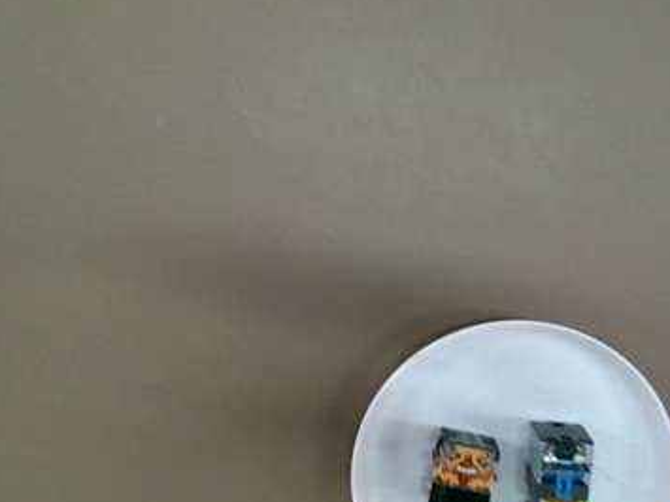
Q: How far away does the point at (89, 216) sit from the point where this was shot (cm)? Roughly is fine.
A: About 43 cm
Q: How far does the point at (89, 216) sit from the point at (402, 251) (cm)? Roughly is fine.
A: About 18 cm
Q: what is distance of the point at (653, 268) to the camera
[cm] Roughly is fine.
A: About 40 cm
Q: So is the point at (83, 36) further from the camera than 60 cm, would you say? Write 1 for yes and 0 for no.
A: 0
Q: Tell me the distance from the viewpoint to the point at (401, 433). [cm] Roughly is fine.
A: About 42 cm
